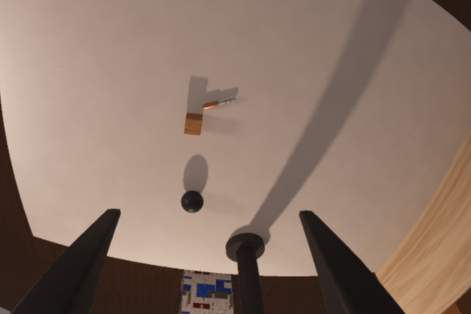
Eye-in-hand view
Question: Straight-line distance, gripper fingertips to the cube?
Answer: roughly 26.4 cm

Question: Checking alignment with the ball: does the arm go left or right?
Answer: left

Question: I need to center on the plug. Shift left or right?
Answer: right

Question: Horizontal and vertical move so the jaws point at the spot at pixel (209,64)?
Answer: left by 0.2 cm / up by 4.0 cm

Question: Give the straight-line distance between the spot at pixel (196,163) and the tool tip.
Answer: roughly 31.7 cm

